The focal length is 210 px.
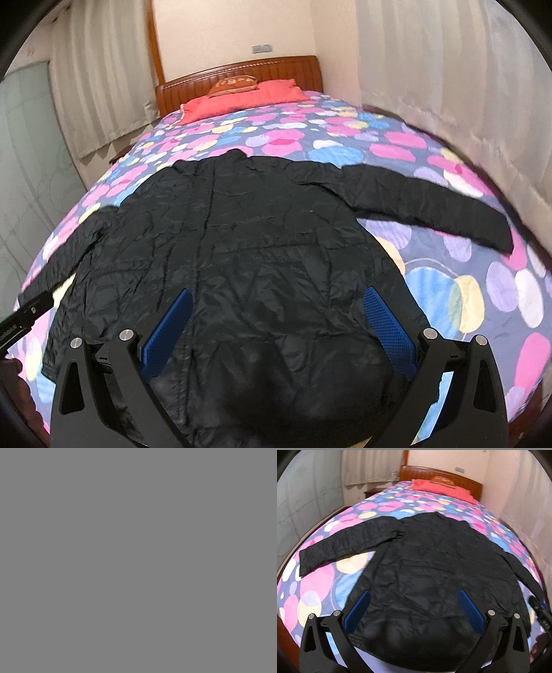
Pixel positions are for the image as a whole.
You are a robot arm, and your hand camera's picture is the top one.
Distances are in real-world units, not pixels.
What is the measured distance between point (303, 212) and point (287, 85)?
1.422 meters

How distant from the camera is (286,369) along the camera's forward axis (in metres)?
0.149

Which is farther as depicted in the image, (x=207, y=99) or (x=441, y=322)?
(x=207, y=99)

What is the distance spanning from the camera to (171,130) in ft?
3.659

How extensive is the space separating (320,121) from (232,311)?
78.7 cm

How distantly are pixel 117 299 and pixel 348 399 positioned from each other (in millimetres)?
284

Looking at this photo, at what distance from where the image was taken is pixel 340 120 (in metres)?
0.765

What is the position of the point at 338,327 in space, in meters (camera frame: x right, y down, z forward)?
(0.054, 0.088, 0.178)

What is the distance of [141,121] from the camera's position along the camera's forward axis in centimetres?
145.7

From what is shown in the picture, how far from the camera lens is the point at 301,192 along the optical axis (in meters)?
0.343

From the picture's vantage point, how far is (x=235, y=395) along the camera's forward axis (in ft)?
0.420

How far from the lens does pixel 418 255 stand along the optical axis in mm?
251

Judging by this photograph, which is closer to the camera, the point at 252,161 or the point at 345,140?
the point at 252,161

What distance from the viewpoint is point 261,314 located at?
0.628 ft

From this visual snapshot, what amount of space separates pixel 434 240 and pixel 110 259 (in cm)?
51.3

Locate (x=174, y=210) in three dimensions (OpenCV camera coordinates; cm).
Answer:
(-19.4, -4.0, 35.7)

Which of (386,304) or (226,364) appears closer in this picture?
(386,304)
